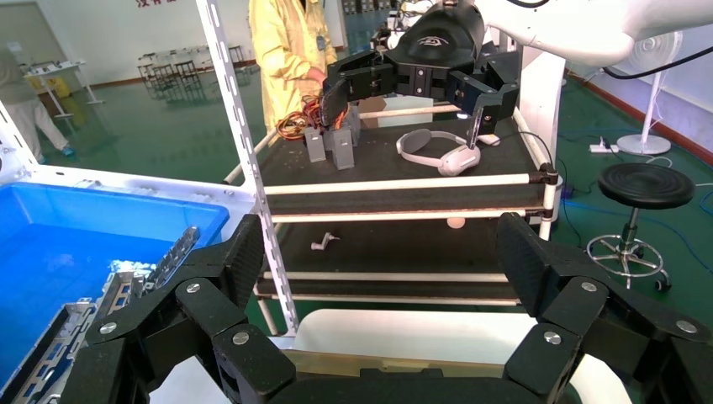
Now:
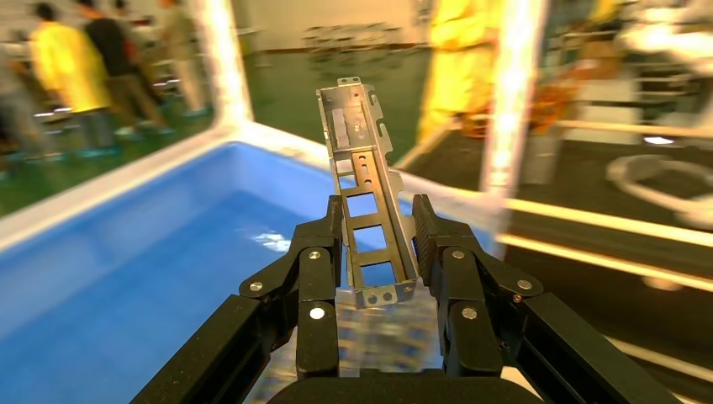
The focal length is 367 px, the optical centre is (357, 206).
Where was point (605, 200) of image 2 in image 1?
[394, 170]
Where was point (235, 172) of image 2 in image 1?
[20, 210]
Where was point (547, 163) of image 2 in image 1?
[349, 150]
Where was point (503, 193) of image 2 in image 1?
[257, 179]
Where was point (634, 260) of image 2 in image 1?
[411, 209]
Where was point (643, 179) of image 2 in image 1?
[419, 148]
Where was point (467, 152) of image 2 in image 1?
[294, 154]
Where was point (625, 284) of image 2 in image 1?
[434, 231]
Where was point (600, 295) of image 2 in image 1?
[417, 244]
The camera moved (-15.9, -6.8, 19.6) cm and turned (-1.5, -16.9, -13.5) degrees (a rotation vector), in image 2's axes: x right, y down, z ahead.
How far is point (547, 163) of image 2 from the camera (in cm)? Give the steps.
In image 1: (349, 150)
Lens distortion: small
Corrected for the turn = (349, 150) rotated by (1.5, 16.9, 13.5) degrees = (474, 150)
Shift in x = 474 - 547 = -73 px
Pixels from centre = 474 - 357 = 117 px
Depth = (focal length * move right - pixels from centre * move ahead) / shift = (367 * (-15.9) - 117 * 19.6) / (-73) = (-5835.3 - 2293.2) / (-73) = -8128.5 / (-73) = 111.3 cm
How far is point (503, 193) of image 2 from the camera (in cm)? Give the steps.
In image 1: (257, 179)
Lens distortion: small
Corrected for the turn = (257, 179) rotated by (1.5, 16.9, 13.5) degrees = (376, 161)
Shift in x = 376 - 503 = -127 px
Pixels from centre = 376 - 357 = 19 px
Depth = (focal length * move right - pixels from centre * move ahead) / shift = (367 * (-15.9) - 19 * 19.6) / (-127) = (-5835.3 - 372.4) / (-127) = -6207.7 / (-127) = 48.9 cm
